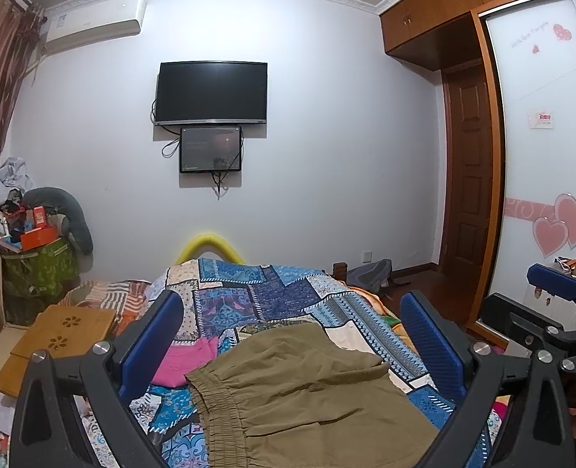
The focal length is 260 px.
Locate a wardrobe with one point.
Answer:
(554, 157)

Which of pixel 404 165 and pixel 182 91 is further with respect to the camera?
pixel 404 165

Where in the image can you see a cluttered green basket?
(38, 262)

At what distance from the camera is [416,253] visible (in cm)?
233.3

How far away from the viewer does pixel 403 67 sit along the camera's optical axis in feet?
6.040

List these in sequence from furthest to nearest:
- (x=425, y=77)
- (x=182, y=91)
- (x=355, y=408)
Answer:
(x=425, y=77) > (x=182, y=91) > (x=355, y=408)

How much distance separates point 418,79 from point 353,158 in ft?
3.654

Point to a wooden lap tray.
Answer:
[55,340]

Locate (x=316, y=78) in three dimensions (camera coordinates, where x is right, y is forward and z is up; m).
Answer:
(0.203, 1.657, 1.124)

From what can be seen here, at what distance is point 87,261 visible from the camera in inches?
57.03

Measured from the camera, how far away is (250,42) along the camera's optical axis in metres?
1.457

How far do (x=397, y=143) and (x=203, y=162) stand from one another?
156.2 cm

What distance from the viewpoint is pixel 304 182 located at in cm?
181.2

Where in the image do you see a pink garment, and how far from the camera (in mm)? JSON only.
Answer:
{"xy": [188, 361], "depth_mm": 565}

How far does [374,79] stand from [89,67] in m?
2.214

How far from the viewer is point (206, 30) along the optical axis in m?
1.344

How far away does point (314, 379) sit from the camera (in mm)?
436

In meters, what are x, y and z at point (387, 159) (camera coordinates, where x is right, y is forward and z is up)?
(0.822, 1.986, 0.608)

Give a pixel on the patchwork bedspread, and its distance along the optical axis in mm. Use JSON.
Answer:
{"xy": [247, 292], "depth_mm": 906}

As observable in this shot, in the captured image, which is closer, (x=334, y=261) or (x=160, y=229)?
(x=160, y=229)

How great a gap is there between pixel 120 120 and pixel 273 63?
3.686 feet

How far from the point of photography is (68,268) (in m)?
1.232
